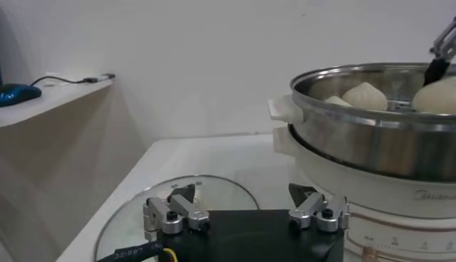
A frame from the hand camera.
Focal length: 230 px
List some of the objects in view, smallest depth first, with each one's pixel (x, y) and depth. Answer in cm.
- stainless steel steamer basket: [400, 142], 23.3 cm
- white steamed bun: [439, 97], 32.8 cm
- white steamed bun: [333, 100], 35.8 cm
- white steamed bun: [365, 95], 40.0 cm
- glass lid: [125, 228], 41.2 cm
- blue computer mouse: [10, 94], 46.3 cm
- white shelf: [53, 97], 51.9 cm
- black usb cable: [106, 76], 67.2 cm

